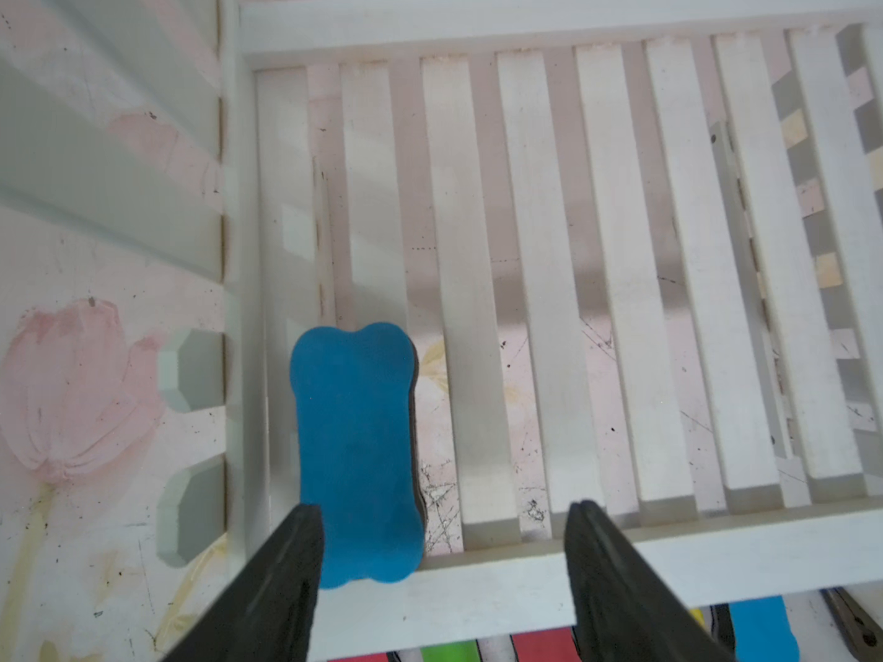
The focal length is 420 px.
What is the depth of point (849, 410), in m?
0.151
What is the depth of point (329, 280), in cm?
15.3
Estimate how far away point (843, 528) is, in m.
0.132
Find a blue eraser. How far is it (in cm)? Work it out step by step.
Pixel: (355, 371)
Edge pixels: (300, 459), (413, 451)
Size in the image = √((413 - 300)² + (459 - 451)²) = 113 px
True size ≈ 3.4 cm
Depth = focal length · true size / size in the image = 420 · 3.4 / 113 = 12.6 cm
